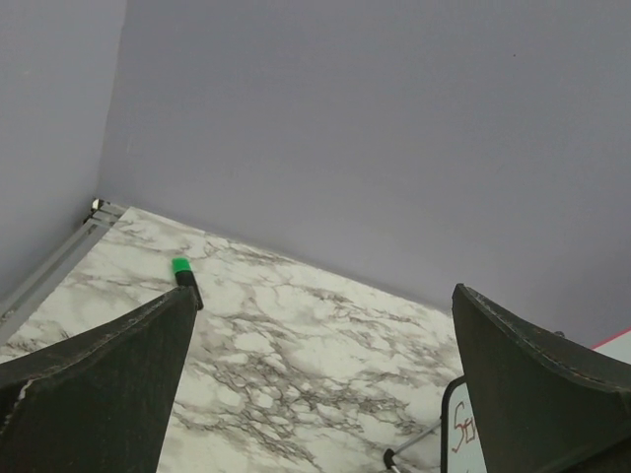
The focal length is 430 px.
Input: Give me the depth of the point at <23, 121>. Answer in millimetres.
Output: ~475 millimetres
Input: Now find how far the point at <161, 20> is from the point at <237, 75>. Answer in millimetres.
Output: ~130 millimetres
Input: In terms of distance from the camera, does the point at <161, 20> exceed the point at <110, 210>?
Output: no
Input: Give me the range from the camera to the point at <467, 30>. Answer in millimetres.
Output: ~653 millimetres
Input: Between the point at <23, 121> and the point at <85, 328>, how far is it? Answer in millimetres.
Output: ~241 millimetres
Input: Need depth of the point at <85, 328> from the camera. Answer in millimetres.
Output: ~524 millimetres
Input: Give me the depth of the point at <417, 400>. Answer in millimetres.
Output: ~633 millimetres
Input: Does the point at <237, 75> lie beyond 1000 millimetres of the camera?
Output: no
